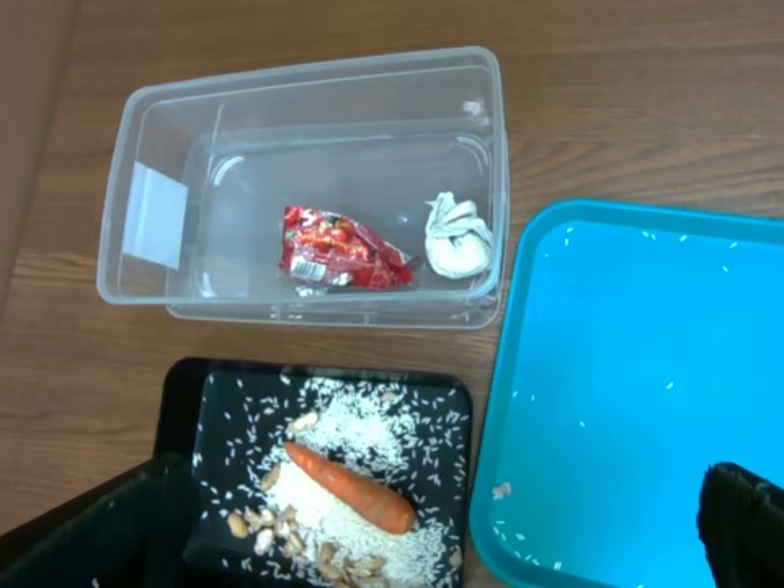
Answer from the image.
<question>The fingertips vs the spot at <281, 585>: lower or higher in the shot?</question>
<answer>In the shot, the fingertips appear higher than the spot at <281, 585>.</answer>
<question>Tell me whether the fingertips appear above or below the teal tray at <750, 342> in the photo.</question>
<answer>In the photo, the fingertips are below the teal tray at <750, 342>.</answer>
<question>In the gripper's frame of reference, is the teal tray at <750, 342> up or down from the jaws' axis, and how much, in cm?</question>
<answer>Move the gripper 13.5 centimetres down.</answer>
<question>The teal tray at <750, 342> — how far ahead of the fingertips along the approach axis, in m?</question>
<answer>That'd be 0.272 metres.</answer>
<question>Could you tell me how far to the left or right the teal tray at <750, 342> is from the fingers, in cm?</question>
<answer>About 22.7 centimetres to the right, I think.</answer>
